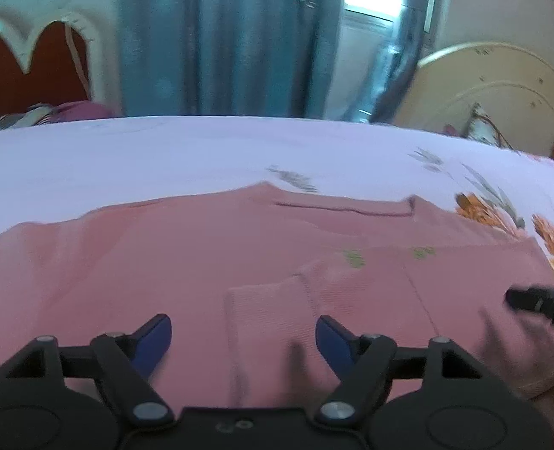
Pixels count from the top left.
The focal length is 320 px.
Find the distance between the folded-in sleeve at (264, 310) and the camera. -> 0.207 m
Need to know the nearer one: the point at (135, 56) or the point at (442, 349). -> the point at (442, 349)
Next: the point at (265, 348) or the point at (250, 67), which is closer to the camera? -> the point at (265, 348)
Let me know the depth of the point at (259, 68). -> 1.167 m
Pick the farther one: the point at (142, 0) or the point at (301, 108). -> the point at (301, 108)
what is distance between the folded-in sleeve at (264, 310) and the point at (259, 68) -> 1.183 m
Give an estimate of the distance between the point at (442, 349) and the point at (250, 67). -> 1.271 m
